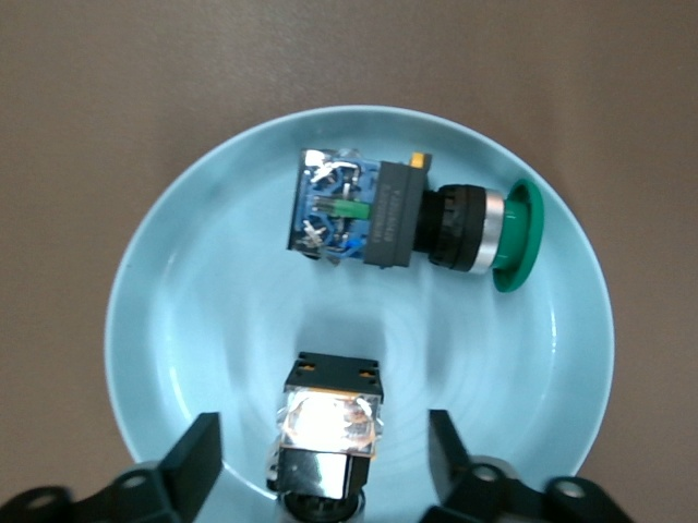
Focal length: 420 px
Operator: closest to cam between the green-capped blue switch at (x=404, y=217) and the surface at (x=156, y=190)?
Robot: The green-capped blue switch at (x=404, y=217)
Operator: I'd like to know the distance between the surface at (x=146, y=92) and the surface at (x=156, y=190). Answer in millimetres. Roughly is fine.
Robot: 36mm
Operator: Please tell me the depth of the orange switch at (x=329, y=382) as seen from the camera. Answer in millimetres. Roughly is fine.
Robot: 146mm
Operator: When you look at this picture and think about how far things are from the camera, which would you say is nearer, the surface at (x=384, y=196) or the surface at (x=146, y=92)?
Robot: The surface at (x=384, y=196)
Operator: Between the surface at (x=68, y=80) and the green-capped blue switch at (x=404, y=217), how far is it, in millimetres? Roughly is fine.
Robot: 136mm
